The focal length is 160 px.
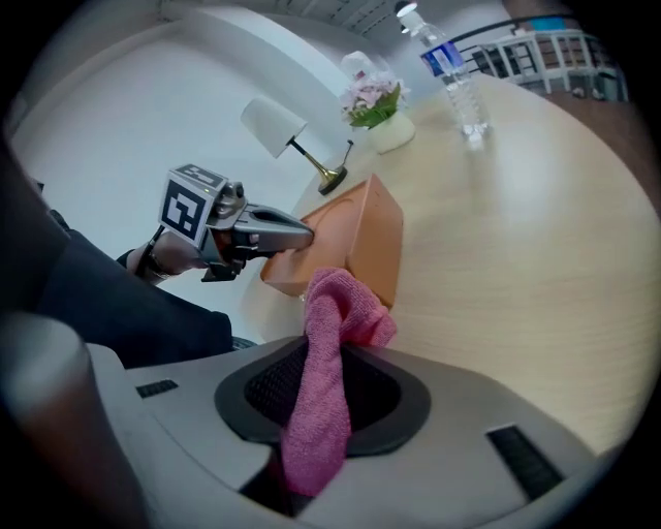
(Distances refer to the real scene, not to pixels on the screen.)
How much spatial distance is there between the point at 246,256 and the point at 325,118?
126.1 cm

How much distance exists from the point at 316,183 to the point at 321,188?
0.849 ft

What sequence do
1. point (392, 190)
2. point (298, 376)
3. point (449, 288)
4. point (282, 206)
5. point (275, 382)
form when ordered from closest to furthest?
1. point (275, 382)
2. point (298, 376)
3. point (449, 288)
4. point (392, 190)
5. point (282, 206)

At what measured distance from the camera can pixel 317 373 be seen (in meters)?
0.09

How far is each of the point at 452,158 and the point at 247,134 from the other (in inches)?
37.61

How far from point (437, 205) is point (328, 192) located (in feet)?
1.34

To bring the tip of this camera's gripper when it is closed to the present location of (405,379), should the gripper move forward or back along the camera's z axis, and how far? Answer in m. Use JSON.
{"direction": "back", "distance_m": 0.055}

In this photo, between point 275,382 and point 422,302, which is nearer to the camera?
point 275,382

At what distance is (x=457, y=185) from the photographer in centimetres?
16.5

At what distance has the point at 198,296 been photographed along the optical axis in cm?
55.1

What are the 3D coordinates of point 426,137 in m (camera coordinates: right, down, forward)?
(0.231, -0.291, 0.268)

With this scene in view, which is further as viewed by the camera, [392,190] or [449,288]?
[392,190]

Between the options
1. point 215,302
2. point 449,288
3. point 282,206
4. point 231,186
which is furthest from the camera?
point 282,206

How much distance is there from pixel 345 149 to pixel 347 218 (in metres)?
0.81

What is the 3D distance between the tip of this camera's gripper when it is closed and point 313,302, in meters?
0.02

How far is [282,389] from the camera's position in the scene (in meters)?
0.07

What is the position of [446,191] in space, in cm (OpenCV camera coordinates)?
(16.8, -9.9, 17.5)

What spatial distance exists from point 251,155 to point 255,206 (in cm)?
72.0

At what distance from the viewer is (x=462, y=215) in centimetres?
14.5

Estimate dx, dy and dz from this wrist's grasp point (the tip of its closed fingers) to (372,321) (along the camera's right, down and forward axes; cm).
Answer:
(3.7, -1.3, -0.9)

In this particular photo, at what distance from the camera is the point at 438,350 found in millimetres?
106

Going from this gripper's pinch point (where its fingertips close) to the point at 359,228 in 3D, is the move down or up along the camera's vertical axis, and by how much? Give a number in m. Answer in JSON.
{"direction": "up", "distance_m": 0.085}

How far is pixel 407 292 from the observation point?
0.16m

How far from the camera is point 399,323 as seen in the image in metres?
0.15

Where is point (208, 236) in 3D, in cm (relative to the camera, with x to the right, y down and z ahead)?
(-13.2, -2.9, 14.7)

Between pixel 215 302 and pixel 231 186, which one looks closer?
pixel 231 186

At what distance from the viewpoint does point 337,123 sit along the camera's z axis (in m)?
0.91
